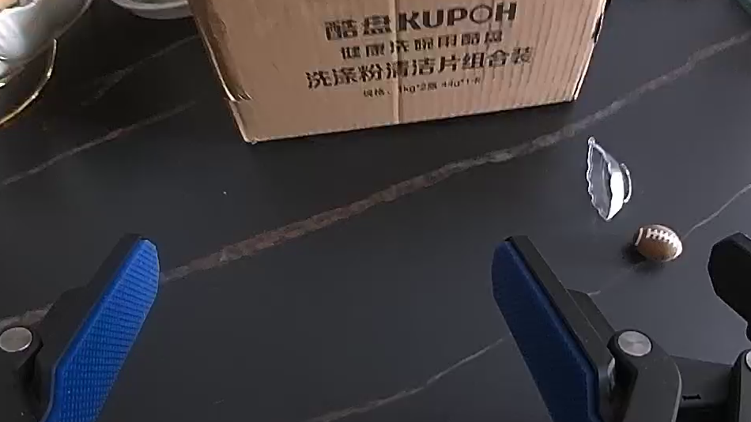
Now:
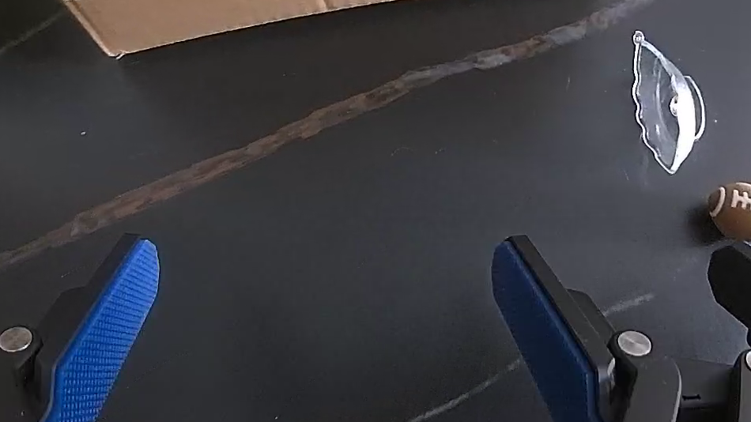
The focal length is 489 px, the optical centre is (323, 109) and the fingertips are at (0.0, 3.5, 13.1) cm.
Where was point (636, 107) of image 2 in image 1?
[588, 184]
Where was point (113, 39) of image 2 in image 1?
[253, 130]
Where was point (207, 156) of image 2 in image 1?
[322, 211]
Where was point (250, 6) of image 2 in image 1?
[353, 117]
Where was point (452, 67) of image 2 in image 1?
[475, 161]
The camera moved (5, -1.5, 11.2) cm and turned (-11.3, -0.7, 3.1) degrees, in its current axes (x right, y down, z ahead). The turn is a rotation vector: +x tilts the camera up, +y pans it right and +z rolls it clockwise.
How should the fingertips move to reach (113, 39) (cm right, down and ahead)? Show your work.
In image 1: (253, 130)
Lens distortion: too large to triangulate
Depth: about 20.1 cm
Right of the camera: about -9.3 cm
Down from the camera: about -3.1 cm
From the fingertips = (right, down, depth) - fingertips = (-9.3, -3.1, 20.1) - (0.0, 3.5, 13.1) = (-9.3, -6.6, 7.0) cm
If I closed now, would that point be between the fingertips? no
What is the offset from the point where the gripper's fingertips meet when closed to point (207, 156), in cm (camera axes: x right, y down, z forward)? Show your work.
In image 1: (322, 211)
Lens distortion: small
With the camera's turn undone = (322, 211) rotated by (11.3, 0.7, -3.1) degrees = (331, 113)
Disparity in x = 331 - 207 = 124 px
Pixels from centre = 331 - 323 = 8 px
Depth = (focal length * move right - pixels from centre * move ahead) / disparity = (489 * 5 - 8 * 11.2) / 124 = (2445 - 89.6) / 124 = 2355.4 / 124 = 19.0 cm
Right of the camera = (x - centre x) * depth / focal length = (207 - 323) * 19.0 / 489 = -4.5 cm
Down from the camera = (y - centre y) * depth / focal length = (156 - 109) * 19.0 / 489 = 1.8 cm
From the fingertips = (right, down, depth) - fingertips = (-4.5, 1.8, 19.0) - (0.0, 3.5, 13.1) = (-4.5, -1.7, 5.9) cm
If I closed now, would that point be between the fingertips? no
